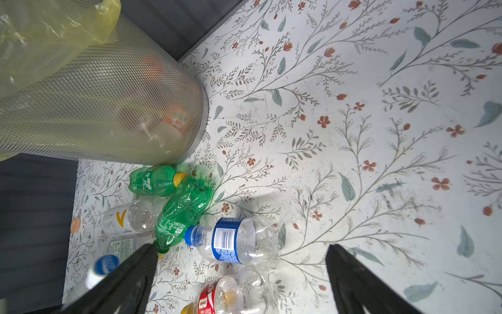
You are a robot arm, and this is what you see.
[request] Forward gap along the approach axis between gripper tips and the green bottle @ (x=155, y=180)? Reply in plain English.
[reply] The along-axis distance from the fingertips to the green bottle @ (x=155, y=180) works out to 22.6 cm.
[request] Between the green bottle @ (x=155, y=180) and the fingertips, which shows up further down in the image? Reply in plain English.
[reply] The fingertips are further down in the image.
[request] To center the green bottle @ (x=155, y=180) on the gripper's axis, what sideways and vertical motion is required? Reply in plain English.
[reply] Aligning the claw with the green bottle @ (x=155, y=180) in gripper coordinates takes 16.5 cm to the left and 11.2 cm down.
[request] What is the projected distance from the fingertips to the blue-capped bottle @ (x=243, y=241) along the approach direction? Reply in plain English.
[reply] The forward offset of the blue-capped bottle @ (x=243, y=241) from the gripper's fingertips along the gripper's axis is 9.3 cm.
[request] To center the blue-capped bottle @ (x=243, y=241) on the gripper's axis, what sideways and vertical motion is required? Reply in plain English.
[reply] Aligning the claw with the blue-capped bottle @ (x=243, y=241) in the gripper frame takes 0.3 cm to the right and 10.9 cm down.
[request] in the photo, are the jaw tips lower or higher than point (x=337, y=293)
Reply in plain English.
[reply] The jaw tips are higher in the photo.
